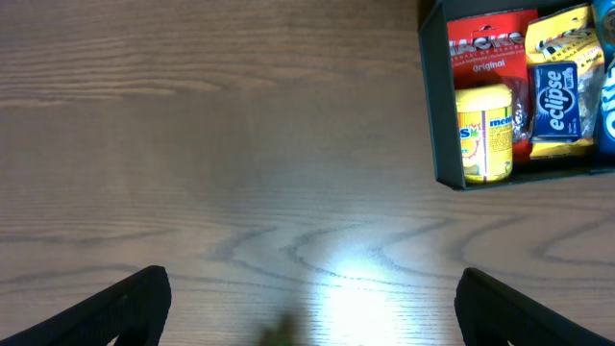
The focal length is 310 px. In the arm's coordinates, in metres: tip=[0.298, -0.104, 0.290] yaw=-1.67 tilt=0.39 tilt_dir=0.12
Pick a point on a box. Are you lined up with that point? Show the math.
Box: at (445, 140)
Where the gripper would land: (329, 181)
Offset right in the image ≈ 0.125 m
Offset up in the image ≈ 0.052 m
Image right, in the arm's axes = (cos(yaw), sin(yaw)) = (cos(-1.67), sin(-1.67)) = (-0.099, -0.995)
Image up, in the arm's axes = (-sin(yaw), cos(yaw)) = (0.995, -0.099)
Move = offset right · image right + offset up · image up = 0.125 · (-0.099, -0.995) + 0.052 · (0.995, -0.099) = (0.039, -0.130) m
Target = tip + move = (0.298, -0.104) + (0.039, -0.130) = (0.337, -0.234) m
Length of the move = √(0.039² + (-0.130)²) = 0.136 m
Lined up (within 0.02 m)? 0.136 ≥ 0.02, so no
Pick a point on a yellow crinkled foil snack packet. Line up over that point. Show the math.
Yellow crinkled foil snack packet: at (560, 37)
Where the gripper would land: (329, 181)
Offset right in the image ≈ 0.232 m
Offset up in the image ≈ 0.156 m
Image right, in the arm's axes = (cos(yaw), sin(yaw)) = (cos(-1.67), sin(-1.67)) = (-0.099, -0.995)
Image up, in the arm's axes = (-sin(yaw), cos(yaw)) = (0.995, -0.099)
Move = offset right · image right + offset up · image up = 0.232 · (-0.099, -0.995) + 0.156 · (0.995, -0.099) = (0.132, -0.246) m
Target = tip + move = (0.298, -0.104) + (0.132, -0.246) = (0.430, -0.350) m
Length of the move = √(0.132² + (-0.246)²) = 0.279 m
Lined up before moving (within 0.02 m)? 0.279 ≥ 0.02, so no
